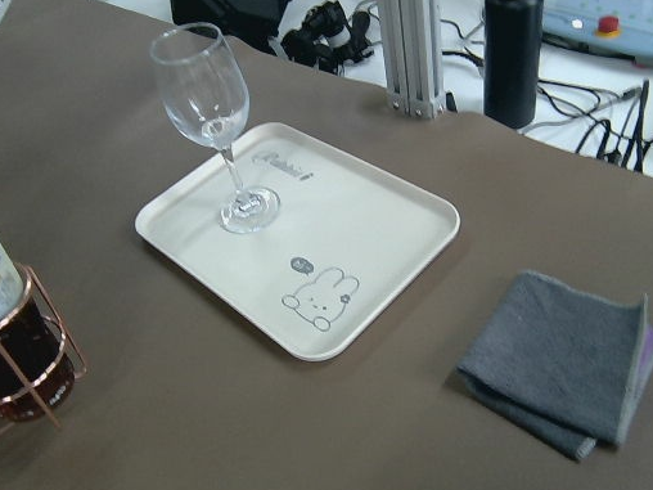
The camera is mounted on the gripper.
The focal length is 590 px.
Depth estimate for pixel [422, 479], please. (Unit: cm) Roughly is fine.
41 centimeters.
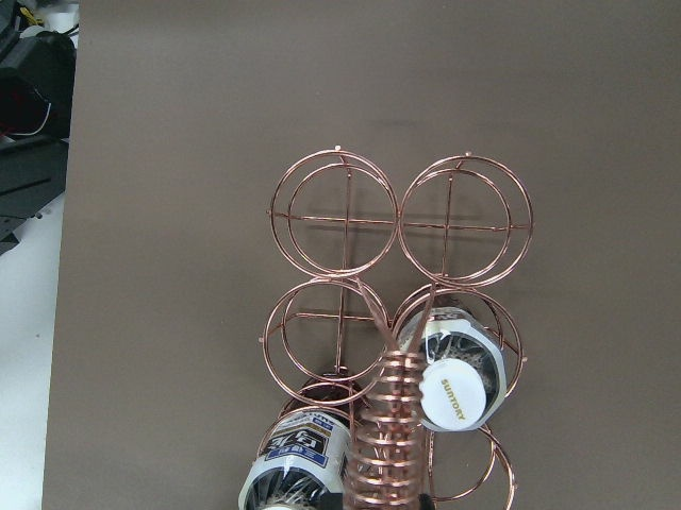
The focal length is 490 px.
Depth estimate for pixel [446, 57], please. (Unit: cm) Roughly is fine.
44 centimeters.
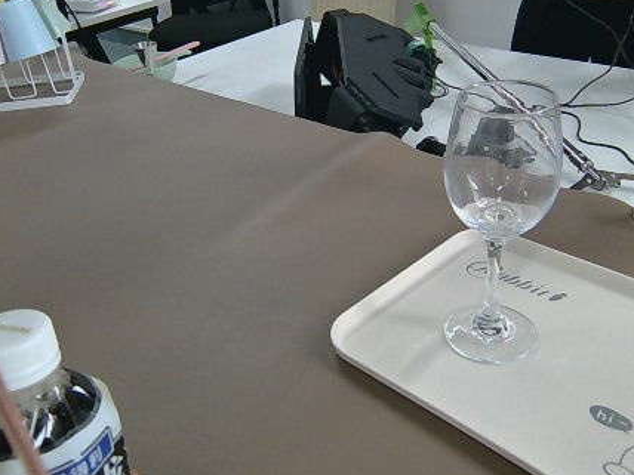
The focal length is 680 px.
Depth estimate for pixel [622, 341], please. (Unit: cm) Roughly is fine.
52 centimeters.
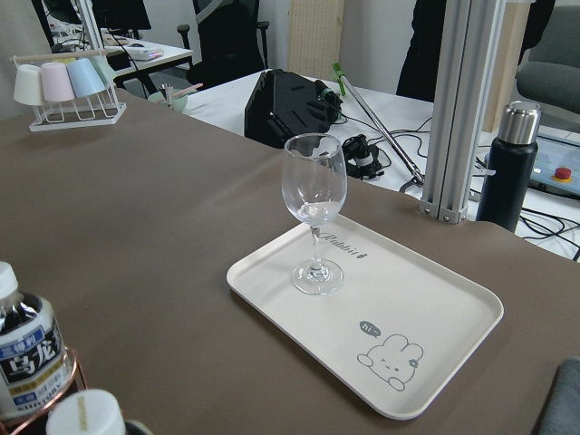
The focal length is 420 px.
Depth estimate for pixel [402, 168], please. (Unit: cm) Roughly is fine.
103 centimeters.
